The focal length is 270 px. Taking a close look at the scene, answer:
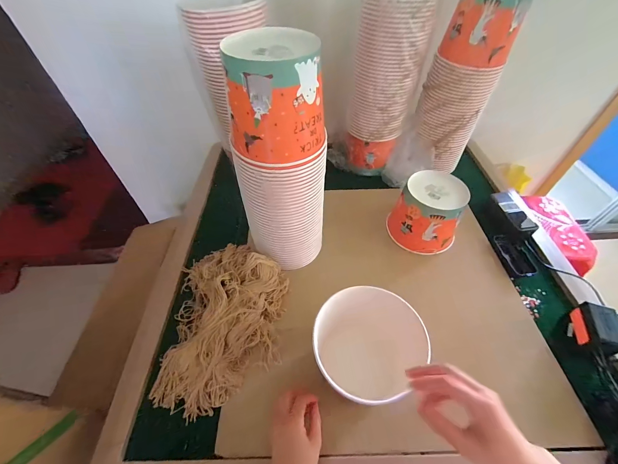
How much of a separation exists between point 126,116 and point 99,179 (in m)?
0.280

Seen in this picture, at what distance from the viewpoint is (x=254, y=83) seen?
1.076 feet

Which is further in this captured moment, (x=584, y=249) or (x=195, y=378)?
(x=584, y=249)

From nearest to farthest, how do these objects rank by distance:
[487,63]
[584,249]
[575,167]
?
[487,63] < [584,249] < [575,167]

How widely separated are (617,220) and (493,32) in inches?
72.98

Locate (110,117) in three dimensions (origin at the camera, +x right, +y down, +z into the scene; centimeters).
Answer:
(-73.6, -42.5, 100.2)

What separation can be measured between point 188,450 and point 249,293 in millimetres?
257

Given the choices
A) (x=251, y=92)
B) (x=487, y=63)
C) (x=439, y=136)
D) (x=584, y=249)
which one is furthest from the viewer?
(x=584, y=249)

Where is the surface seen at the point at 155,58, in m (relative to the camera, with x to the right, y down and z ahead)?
(-0.609, -0.688, 1.074)

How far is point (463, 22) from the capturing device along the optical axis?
1.922 feet

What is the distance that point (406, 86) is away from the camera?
2.107 ft

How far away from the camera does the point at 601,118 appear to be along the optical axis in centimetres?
104.1

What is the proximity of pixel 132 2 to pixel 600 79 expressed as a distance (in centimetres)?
168.1

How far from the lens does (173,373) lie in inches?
18.02

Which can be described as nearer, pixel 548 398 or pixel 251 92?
pixel 251 92

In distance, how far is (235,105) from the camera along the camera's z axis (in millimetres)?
362

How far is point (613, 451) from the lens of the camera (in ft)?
1.290

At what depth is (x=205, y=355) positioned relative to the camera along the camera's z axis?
0.467 metres

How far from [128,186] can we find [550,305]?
1.428 metres

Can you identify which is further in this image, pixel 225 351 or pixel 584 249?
pixel 584 249

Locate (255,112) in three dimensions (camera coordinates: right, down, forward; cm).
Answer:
(-6.9, -15.5, 35.1)

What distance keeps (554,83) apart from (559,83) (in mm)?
18

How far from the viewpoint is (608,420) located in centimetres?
41.2
